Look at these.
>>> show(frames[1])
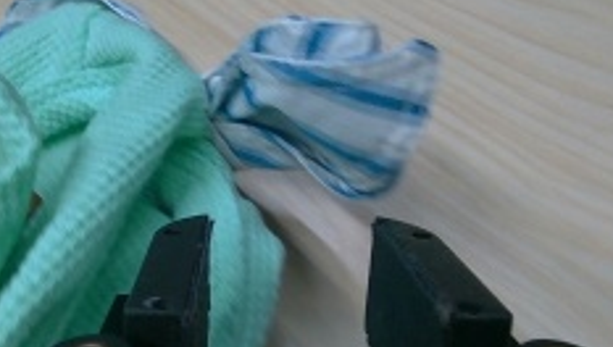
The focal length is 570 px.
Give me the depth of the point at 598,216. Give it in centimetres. approximately 16.0 cm
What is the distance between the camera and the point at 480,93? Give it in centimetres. approximately 18.8 cm
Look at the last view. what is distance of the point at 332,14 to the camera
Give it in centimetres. approximately 21.6 cm
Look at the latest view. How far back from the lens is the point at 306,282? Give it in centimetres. approximately 15.0 cm
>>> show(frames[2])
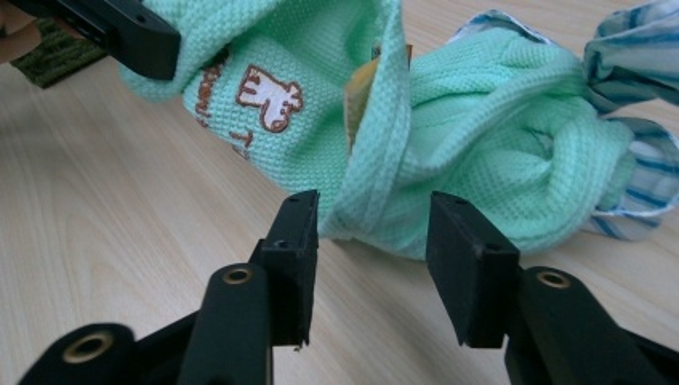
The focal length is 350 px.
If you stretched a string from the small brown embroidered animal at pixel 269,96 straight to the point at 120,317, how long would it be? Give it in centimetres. approximately 11.9 cm
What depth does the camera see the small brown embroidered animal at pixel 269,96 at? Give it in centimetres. approximately 13.3 cm
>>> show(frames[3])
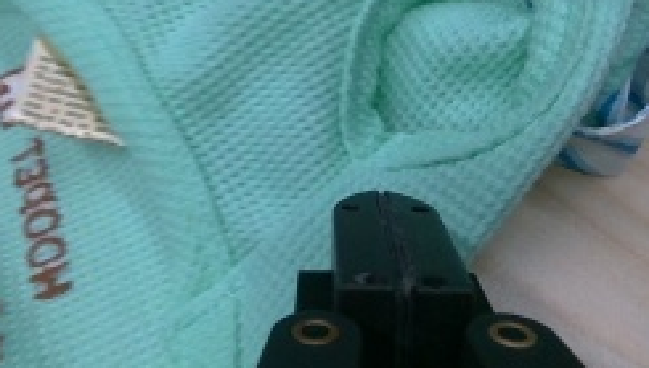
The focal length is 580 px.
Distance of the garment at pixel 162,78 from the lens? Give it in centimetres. approximately 11.2 cm
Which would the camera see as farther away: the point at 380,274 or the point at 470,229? the point at 470,229
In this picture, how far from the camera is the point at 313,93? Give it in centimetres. approximately 11.7 cm
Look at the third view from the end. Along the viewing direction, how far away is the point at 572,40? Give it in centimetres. approximately 20.1 cm
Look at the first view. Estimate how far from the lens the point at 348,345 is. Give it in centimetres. approximately 13.9 cm
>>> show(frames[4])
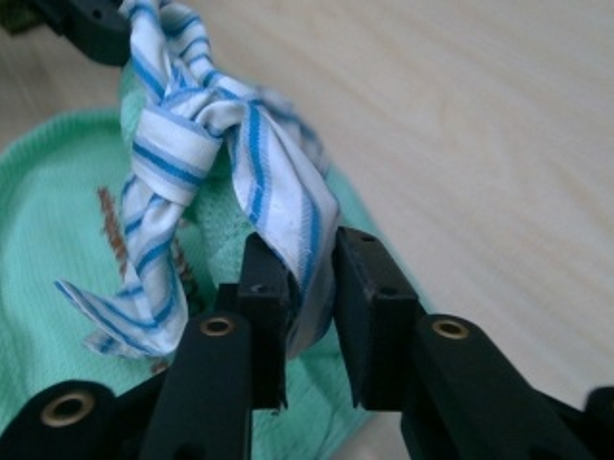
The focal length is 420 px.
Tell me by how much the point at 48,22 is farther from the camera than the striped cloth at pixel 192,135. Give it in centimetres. approximately 4.7 cm
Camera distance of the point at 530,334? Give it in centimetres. approximately 14.4 cm
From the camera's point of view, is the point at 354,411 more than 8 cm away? yes
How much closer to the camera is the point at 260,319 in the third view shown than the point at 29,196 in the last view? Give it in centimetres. 7.9 cm
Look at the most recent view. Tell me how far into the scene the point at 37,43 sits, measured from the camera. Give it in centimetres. approximately 25.1 cm
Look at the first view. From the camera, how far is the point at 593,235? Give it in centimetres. approximately 15.6 cm
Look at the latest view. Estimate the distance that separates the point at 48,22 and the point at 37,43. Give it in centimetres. approximately 15.1 cm
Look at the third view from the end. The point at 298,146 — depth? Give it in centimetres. approximately 12.2 cm
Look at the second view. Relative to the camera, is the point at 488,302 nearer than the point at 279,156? yes
